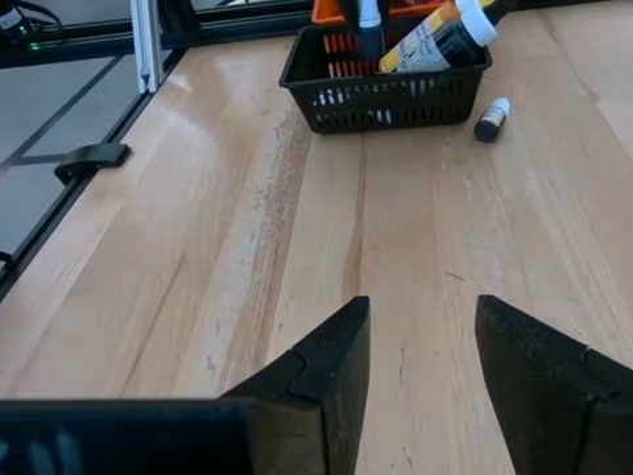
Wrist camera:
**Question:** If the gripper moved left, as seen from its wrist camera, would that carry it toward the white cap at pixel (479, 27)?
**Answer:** no

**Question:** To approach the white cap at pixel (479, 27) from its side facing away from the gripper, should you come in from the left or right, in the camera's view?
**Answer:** right

